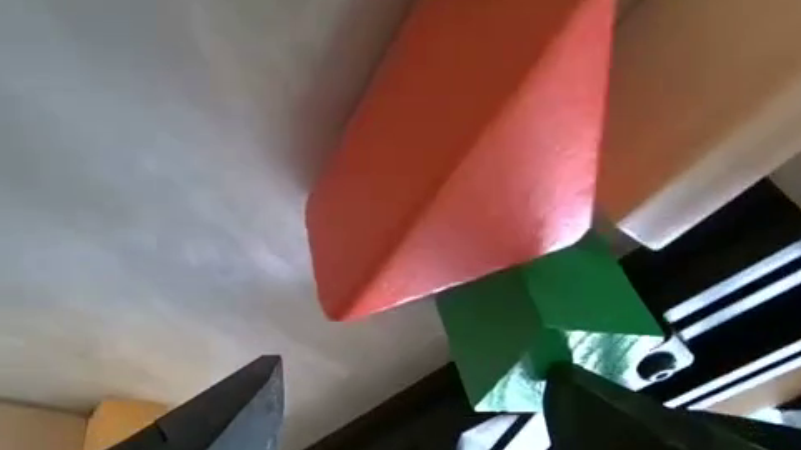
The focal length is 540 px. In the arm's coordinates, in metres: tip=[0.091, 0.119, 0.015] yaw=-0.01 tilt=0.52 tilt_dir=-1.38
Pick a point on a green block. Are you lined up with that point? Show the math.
Green block: at (553, 324)
Where the gripper would land: (398, 277)
Gap right in the image ≈ 0.025 m
Gap up in the image ≈ 0.013 m, ignoring height (the point only appears below the landing spot because of the viewpoint)
Image right, in the arm's axes = (cos(yaw), sin(yaw)) = (cos(-0.01), sin(-0.01)) = (1.000, -0.010)
Image up, in the arm's axes = (-sin(yaw), cos(yaw)) = (0.010, 1.000)
Move = gap right × image right + gap up × image up = 0.025 × (1.000, -0.010) + 0.013 × (0.010, 1.000) = (0.025, 0.013) m
New position = tip + move = (0.091, 0.119) + (0.025, 0.013) = (0.116, 0.132) m
Length of the move = √(0.025² + 0.013²) = 0.028 m
Lined up (within 0.02 m)? 0.028 ≥ 0.02, so no
